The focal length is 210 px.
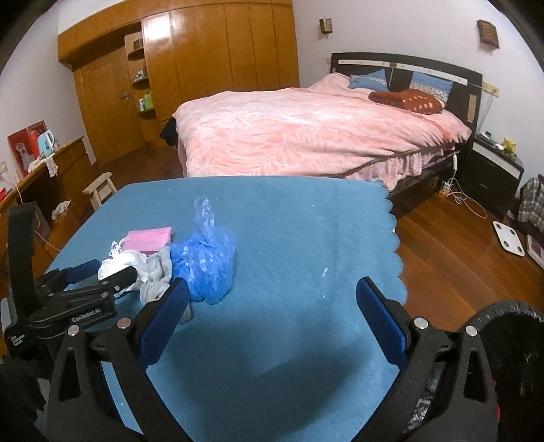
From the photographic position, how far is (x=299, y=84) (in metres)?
2.909

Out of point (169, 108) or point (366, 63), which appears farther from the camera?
point (169, 108)

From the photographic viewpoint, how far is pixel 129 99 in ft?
7.240

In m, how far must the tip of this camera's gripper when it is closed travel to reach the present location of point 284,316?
0.066

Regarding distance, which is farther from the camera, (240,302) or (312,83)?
(312,83)

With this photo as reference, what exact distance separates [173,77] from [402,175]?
2.867 m

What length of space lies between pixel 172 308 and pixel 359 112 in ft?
3.035

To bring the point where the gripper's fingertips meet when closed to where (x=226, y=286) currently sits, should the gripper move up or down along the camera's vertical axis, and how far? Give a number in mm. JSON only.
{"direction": "down", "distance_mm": 21}

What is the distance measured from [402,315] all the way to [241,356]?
13.4 cm

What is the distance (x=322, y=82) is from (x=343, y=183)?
2217 mm

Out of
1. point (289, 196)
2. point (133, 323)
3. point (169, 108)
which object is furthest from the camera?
point (169, 108)

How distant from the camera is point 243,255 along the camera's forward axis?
23.5 cm

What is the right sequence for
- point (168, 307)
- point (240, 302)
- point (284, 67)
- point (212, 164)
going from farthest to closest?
point (284, 67) > point (212, 164) > point (240, 302) > point (168, 307)

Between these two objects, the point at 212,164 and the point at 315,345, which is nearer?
the point at 315,345

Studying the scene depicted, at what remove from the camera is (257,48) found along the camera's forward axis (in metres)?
2.275

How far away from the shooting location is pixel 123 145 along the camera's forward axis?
2571 millimetres

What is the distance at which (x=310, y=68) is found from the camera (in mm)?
2511

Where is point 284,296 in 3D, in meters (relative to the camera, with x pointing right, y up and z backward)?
(0.011, -0.070, -0.190)

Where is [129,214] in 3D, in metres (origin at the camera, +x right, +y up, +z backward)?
(-0.273, 0.016, -0.328)

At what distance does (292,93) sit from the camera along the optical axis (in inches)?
55.11

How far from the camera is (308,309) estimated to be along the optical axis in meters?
0.177

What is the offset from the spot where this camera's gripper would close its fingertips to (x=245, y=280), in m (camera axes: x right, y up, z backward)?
(-0.029, -0.022, -0.079)

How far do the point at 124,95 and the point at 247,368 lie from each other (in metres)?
3.669

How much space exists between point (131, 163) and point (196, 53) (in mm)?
1730

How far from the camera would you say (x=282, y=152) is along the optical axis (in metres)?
0.534

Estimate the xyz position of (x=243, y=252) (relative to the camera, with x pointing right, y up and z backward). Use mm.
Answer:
(-34, -33, -239)

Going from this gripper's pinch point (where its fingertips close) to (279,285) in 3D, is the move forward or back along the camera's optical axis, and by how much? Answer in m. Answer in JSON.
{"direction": "forward", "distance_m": 0.071}
